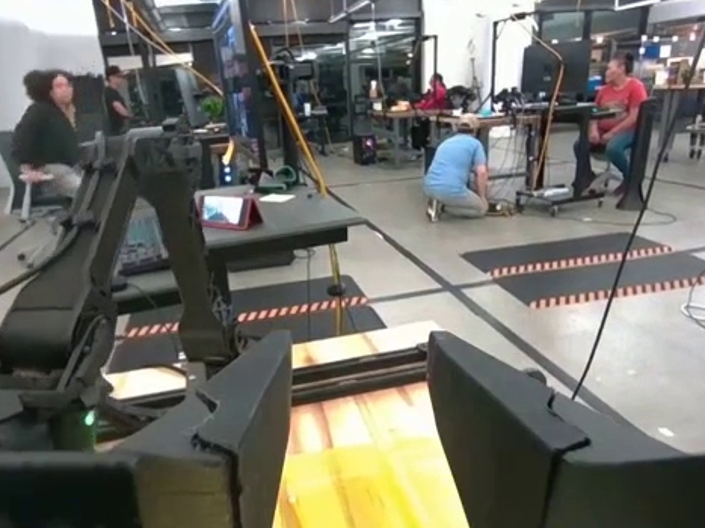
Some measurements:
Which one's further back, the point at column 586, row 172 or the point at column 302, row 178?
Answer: the point at column 586, row 172
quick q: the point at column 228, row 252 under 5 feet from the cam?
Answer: yes
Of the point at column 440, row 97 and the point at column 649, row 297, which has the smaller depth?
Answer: the point at column 649, row 297
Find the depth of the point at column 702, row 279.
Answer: 10.6 feet
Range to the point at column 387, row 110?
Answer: 19.5 feet
